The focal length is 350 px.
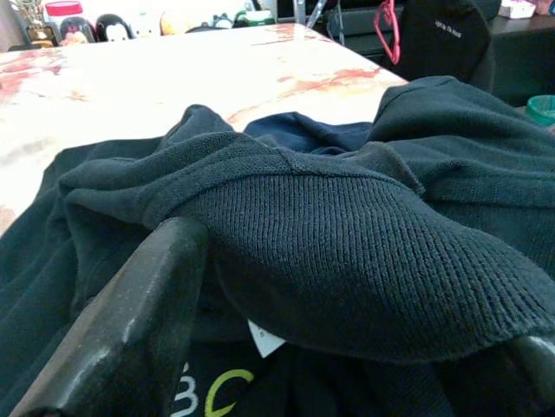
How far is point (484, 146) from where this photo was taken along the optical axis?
13.5 cm

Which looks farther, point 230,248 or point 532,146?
point 532,146

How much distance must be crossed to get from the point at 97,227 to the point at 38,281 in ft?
0.141

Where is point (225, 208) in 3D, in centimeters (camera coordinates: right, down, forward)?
(-1.5, 0.0, 9.7)

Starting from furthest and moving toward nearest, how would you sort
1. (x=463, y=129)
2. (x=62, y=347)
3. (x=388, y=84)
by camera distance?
(x=388, y=84), (x=463, y=129), (x=62, y=347)

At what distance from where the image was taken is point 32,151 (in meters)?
0.316

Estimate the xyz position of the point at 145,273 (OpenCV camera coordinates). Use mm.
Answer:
(-26, 12, 68)

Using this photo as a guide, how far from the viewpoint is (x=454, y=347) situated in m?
0.060

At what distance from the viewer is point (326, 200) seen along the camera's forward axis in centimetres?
9.2

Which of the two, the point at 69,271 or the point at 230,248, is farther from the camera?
the point at 69,271

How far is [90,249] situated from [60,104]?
0.347 m

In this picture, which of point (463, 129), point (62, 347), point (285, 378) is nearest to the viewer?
point (62, 347)

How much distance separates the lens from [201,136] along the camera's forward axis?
0.120 metres

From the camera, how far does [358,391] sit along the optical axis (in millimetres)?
106

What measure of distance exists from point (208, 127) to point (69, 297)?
10.2 cm

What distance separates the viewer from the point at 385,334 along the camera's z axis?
0.224 feet

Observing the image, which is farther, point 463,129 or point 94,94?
point 94,94

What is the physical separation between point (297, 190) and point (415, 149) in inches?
2.50

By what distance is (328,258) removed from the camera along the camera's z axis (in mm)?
78

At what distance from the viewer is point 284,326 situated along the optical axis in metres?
0.090

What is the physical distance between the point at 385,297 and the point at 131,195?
0.093 m

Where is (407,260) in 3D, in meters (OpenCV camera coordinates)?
(0.025, 0.010, 0.069)

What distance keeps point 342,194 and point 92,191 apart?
106mm
